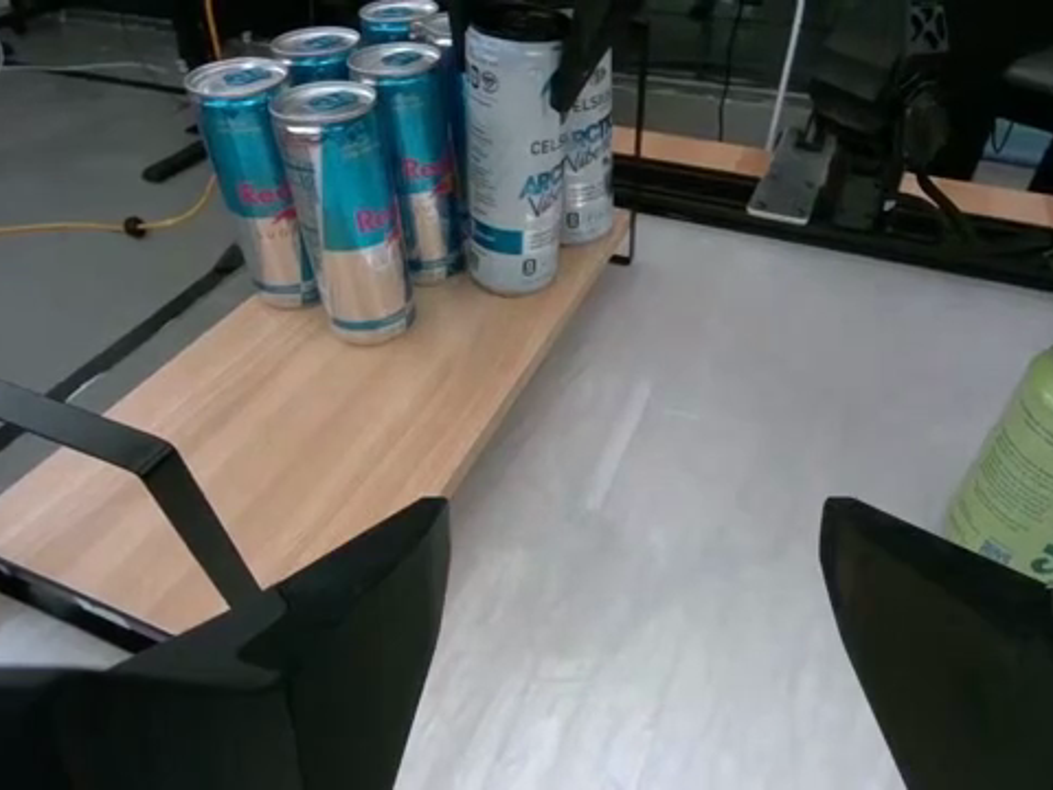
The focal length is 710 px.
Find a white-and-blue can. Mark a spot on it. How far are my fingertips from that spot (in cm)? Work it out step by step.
Where the fingertips would meet: at (631, 525), depth ≈ 11.0 cm
White-and-blue can: at (312, 51), depth ≈ 40.2 cm
Forward = object depth - fingertip depth = 40.2 - 11.0 = 29.2 cm
Right of the fingertips ≈ -15.5 cm
Down from the fingertips ≈ -21.9 cm
Total distance = √(forward² + right² + down²) = √(29.2² + (-15.5)² + (-21.9)²) = 39.7 cm
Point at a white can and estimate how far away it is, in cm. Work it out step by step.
Location: (512, 128)
Edges: (468, 148), (565, 150)
Size in pixels = √((565 - 468)² + (150 - 148)²) = 97 px
Real size ≈ 5.3 cm
Distance from the camera = focal length · real size / size in pixels = 710 · 5.3 / 97 = 38.8 cm
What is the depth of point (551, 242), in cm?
43.0
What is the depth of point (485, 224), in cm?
41.8
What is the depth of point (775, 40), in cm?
342.1
